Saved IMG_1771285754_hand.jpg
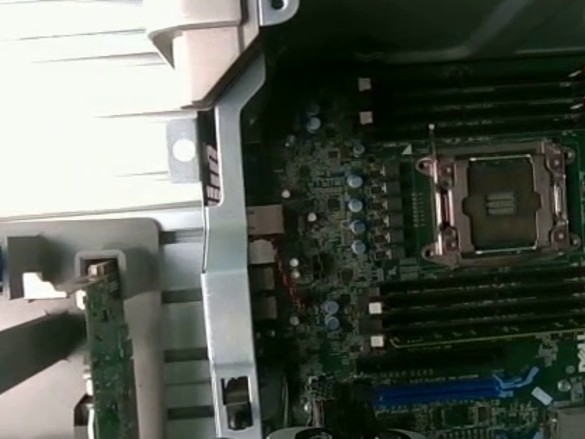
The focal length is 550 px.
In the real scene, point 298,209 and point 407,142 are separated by 3 in, point to point.
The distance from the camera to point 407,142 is 14 in.
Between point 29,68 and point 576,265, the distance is 15 in.
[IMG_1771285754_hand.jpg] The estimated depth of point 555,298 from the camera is 13 in.
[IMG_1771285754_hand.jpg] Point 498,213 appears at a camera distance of 14 in.
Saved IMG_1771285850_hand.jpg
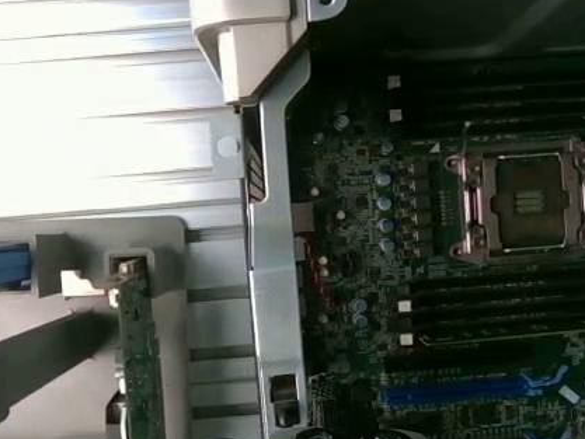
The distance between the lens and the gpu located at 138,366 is 12 in.
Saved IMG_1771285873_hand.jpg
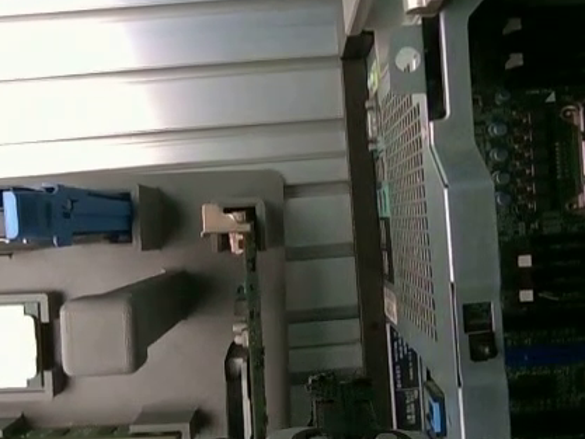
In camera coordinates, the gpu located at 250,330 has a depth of 11 in.
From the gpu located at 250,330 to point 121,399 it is 5 in.
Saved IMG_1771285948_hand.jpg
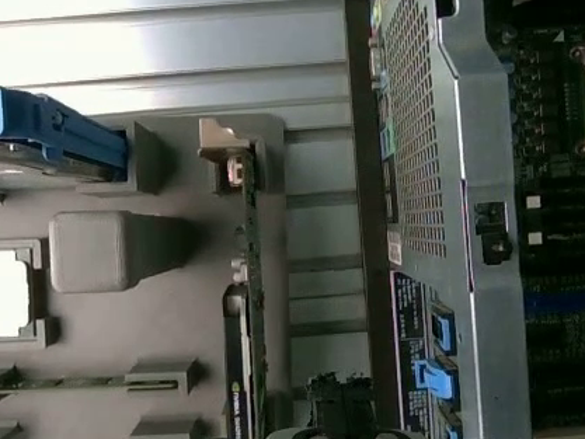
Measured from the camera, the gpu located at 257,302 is 11 in away.
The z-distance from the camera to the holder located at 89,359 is 13 in.
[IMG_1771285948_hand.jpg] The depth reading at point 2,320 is 13 in.
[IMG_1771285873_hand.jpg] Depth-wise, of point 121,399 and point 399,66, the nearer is point 399,66.
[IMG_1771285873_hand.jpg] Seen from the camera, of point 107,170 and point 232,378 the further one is point 107,170.
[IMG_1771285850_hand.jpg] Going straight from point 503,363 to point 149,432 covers 9 in.
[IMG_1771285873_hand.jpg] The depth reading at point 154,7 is 14 in.
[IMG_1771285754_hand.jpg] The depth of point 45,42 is 15 in.
